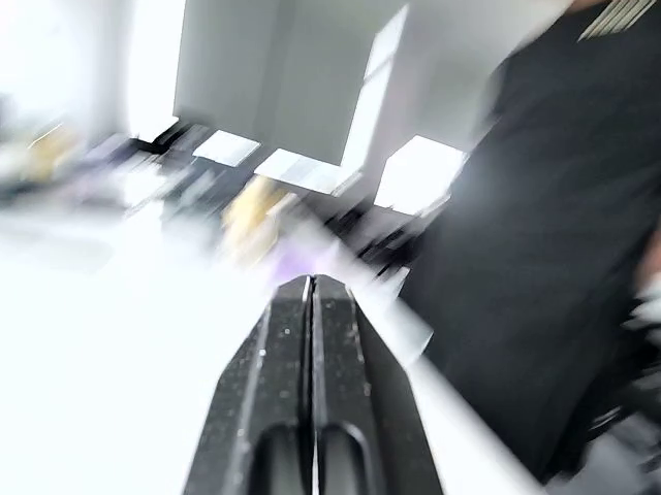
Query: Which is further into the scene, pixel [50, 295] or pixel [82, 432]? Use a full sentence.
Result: Of pixel [50, 295] and pixel [82, 432], the one farther from the camera is pixel [50, 295].
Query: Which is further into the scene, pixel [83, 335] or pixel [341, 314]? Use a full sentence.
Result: Of pixel [83, 335] and pixel [341, 314], the one farther from the camera is pixel [83, 335].
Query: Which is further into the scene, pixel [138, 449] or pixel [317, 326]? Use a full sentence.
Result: Of pixel [138, 449] and pixel [317, 326], the one farther from the camera is pixel [138, 449].
